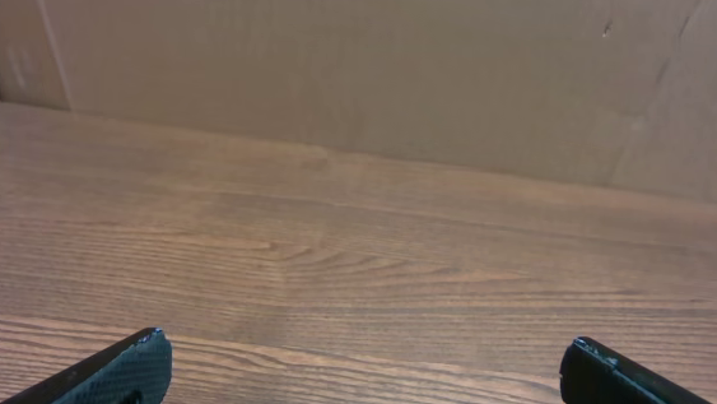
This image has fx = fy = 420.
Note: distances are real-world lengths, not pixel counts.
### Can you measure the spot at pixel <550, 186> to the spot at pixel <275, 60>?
approx 0.430 metres

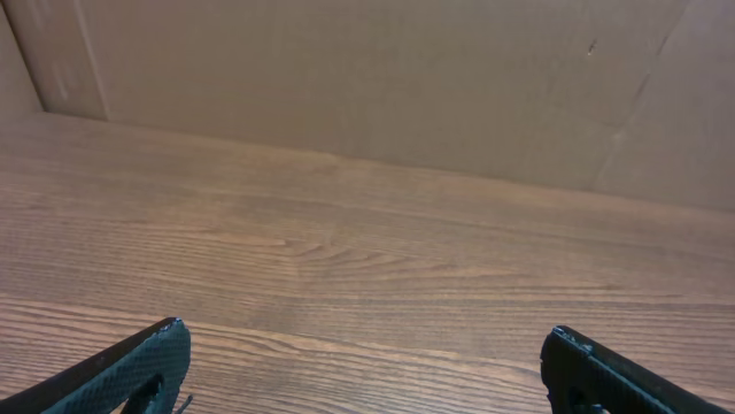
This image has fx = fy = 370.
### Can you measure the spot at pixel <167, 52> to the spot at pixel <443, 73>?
approx 0.405 metres

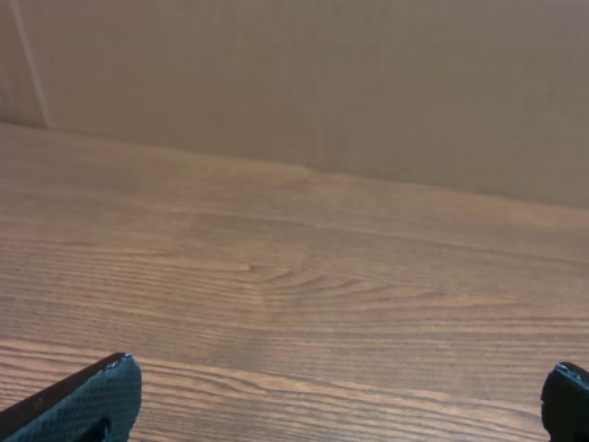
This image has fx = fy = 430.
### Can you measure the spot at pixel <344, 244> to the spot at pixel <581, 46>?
approx 0.379 metres

